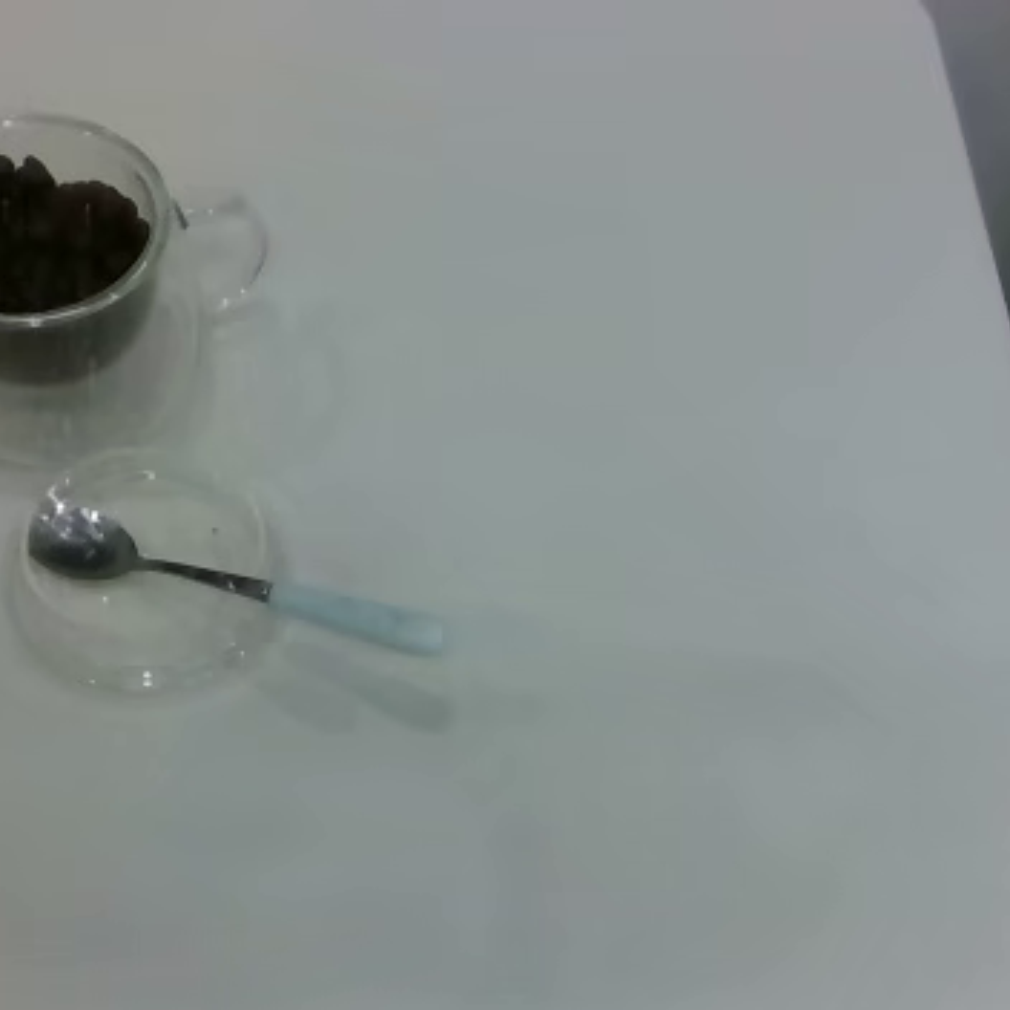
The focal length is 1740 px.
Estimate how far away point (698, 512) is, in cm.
57.7
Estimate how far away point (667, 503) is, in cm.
57.8
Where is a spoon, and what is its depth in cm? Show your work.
Location: (81, 543)
Edges: (29, 526), (428, 654)
Span in pixels = √((428 - 29)² + (654 - 526)²) = 419 px
Physical span ≈ 13.2 cm
Distance from the camera = focal length · physical span / span in pixels = 1740 · 13.2 / 419 = 54.8 cm
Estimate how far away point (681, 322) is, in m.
0.619
